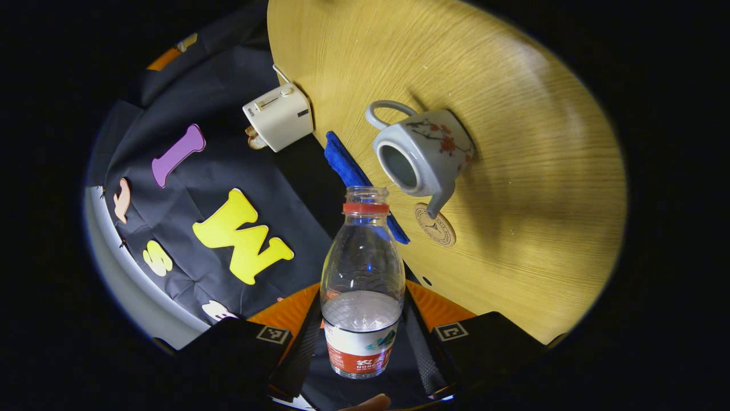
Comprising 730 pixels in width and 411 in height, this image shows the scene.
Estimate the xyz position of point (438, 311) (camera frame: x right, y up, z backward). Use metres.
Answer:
(0.042, -0.067, -0.081)

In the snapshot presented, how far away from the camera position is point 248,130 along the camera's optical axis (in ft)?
1.639

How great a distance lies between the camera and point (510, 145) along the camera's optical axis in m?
0.109

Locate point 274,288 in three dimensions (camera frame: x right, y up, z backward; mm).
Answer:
(-375, -382, -616)

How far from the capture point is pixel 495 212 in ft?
0.570

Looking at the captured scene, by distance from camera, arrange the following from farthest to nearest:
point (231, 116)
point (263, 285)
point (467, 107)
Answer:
point (263, 285), point (231, 116), point (467, 107)

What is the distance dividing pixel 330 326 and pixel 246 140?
2.224 feet

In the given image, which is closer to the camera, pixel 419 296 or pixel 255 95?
pixel 419 296

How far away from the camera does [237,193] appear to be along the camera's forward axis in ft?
1.717

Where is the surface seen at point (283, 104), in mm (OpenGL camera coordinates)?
(-210, 304, -362)

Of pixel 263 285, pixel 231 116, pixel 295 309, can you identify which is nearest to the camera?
pixel 295 309

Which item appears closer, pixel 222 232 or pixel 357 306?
pixel 357 306

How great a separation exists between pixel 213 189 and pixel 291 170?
12.73 inches

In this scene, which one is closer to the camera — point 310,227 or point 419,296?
point 419,296

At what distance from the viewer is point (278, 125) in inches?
15.53

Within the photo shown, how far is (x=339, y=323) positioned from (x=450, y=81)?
9.13 inches

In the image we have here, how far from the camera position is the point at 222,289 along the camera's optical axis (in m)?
0.559

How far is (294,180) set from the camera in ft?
1.885

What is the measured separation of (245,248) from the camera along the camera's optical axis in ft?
1.838

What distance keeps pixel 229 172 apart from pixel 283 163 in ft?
0.697

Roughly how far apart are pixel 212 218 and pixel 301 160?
0.432 m

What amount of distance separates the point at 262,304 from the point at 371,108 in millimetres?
900

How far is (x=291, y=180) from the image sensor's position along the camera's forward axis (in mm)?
572
